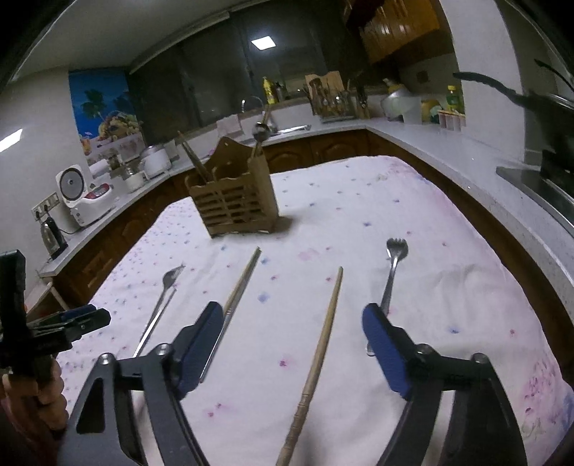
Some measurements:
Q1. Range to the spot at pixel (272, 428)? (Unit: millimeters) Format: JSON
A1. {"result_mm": 137}

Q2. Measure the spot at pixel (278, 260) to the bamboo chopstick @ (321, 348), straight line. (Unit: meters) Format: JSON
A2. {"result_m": 0.162}

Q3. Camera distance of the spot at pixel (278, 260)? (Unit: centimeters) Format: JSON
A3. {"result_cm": 33.0}

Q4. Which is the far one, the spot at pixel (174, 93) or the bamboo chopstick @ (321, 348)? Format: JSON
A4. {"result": "spot at pixel (174, 93)"}

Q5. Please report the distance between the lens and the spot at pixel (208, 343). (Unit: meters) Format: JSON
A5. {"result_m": 0.082}

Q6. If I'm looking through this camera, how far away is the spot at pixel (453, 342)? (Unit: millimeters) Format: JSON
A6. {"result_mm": 151}

